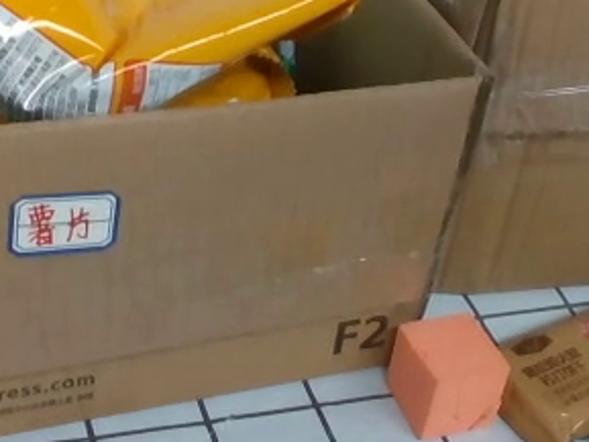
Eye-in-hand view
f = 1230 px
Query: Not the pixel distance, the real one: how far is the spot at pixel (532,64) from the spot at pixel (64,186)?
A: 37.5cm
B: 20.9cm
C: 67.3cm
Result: B: 20.9cm
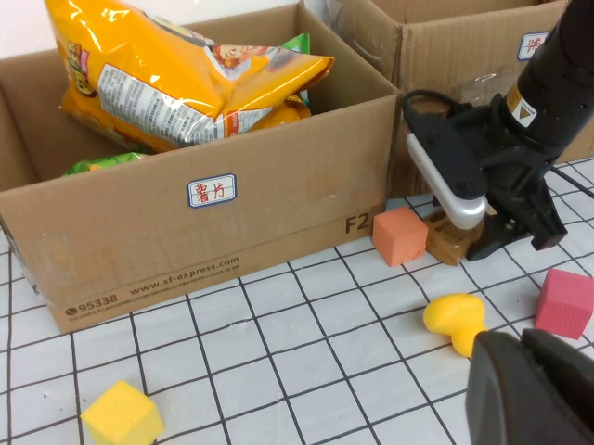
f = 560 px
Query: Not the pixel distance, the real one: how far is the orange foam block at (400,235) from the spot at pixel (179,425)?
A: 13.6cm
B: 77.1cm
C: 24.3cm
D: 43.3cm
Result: C: 24.3cm
